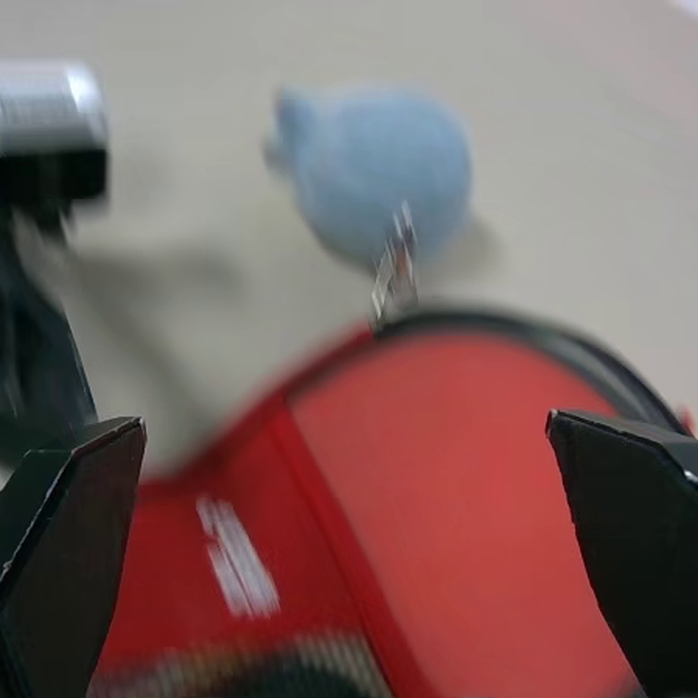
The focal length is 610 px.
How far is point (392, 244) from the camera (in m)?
0.24
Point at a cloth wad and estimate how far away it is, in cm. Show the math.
Position in the image: (386, 168)
Edge pixels: (289, 181), (471, 181)
Size in the image = 471 − 289 = 182 px
Physical size ≈ 7.2 cm
Depth = focal length × physical size / size in the image = 610 × 7.2 / 182 = 24.1 cm
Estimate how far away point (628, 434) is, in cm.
8.3
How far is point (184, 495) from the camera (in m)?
0.21
